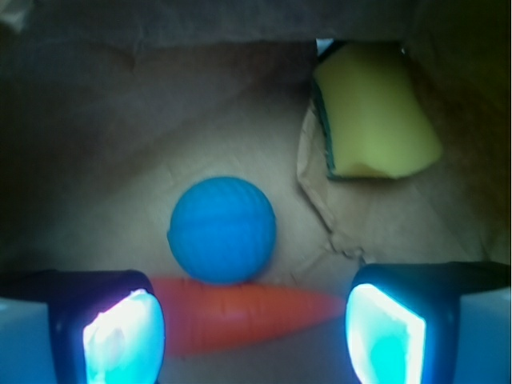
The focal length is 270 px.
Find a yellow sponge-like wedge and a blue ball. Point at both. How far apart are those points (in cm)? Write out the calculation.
Yellow sponge-like wedge: pixel (381, 135), depth ≈ 9.5 cm
Blue ball: pixel (221, 235), depth ≈ 8.6 cm
Offset in the image plane ≈ 6.7 cm
Depth offset = 9.5 − 8.6 = 0.9 cm
Straight-line distance = √(offset in the image plane² + depth offset²) = √(6.7² + 0.9²) = 6.8 cm
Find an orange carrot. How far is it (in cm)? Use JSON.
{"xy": [209, 318], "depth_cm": 9.6}
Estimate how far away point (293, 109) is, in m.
0.129
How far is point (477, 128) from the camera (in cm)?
10.3
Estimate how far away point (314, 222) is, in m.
0.122
